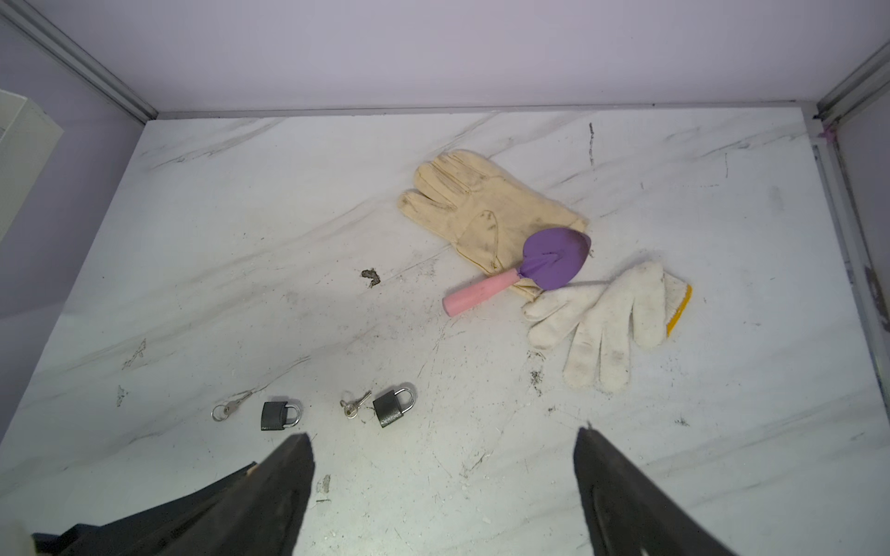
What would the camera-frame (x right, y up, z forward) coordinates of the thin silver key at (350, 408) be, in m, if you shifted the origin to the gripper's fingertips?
(-0.111, -0.114, 0.300)
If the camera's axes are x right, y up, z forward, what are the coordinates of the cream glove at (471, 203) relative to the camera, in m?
(0.046, 0.089, 0.454)
